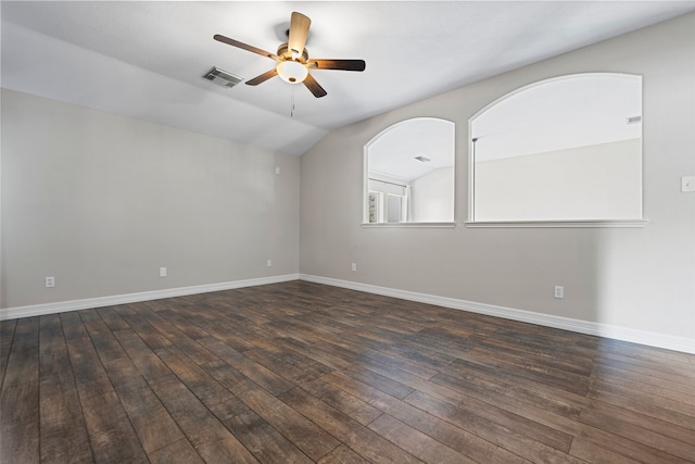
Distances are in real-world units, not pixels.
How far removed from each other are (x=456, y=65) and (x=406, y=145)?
3271mm

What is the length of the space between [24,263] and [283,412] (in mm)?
3683

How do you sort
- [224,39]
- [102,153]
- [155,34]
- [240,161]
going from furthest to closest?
[240,161]
[102,153]
[155,34]
[224,39]

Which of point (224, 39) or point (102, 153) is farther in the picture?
point (102, 153)

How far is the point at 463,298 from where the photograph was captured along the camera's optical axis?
367 centimetres

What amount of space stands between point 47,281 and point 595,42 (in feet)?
20.8

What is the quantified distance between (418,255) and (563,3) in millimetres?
2886

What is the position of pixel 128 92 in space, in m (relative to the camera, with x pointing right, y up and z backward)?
(-2.63, 1.67, -3.52)

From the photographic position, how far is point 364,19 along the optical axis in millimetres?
2502

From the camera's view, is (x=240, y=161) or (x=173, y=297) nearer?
(x=173, y=297)

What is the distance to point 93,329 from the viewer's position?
9.45 feet

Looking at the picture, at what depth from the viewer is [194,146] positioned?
4.56m

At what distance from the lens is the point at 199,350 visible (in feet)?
7.88

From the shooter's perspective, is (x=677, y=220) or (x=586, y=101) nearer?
(x=677, y=220)

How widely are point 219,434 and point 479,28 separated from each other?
3.51 metres

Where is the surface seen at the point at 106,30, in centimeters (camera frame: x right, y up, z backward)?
(-215, 180, -262)

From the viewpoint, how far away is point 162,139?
4246mm

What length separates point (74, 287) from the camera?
354 centimetres

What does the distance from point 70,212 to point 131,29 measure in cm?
230

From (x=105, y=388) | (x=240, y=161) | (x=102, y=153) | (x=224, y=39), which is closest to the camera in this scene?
(x=105, y=388)

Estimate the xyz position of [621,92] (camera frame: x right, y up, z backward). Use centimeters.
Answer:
(382, 194, -407)

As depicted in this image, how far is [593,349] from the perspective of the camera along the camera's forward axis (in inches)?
96.4

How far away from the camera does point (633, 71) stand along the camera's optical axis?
266 cm
